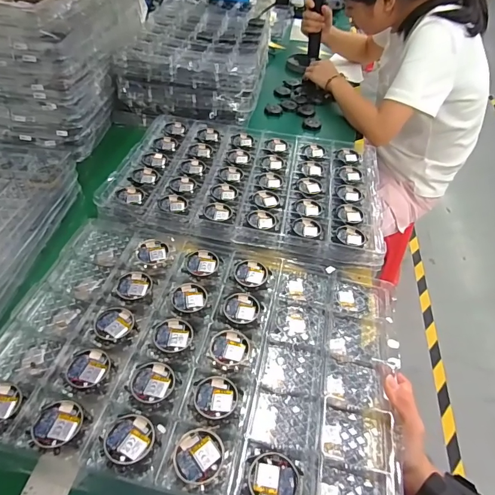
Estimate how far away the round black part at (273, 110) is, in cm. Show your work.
Endpoints: (264, 110), (283, 111)
True size ≈ 4.8 cm
Apparent size = √((283 - 264)² + (111 - 110)²) = 19 px
Focal length ≈ 380 px
Distance from the camera = focal length × true size / apparent size = 380 × 4.8 / 19 = 96.0 cm
